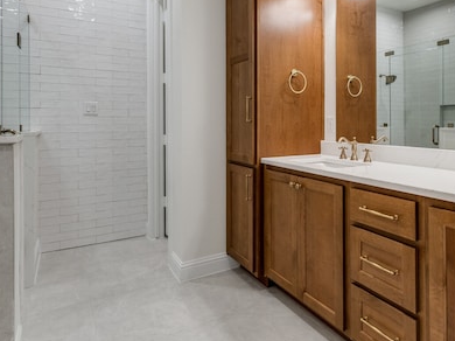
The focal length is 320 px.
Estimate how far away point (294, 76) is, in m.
2.277
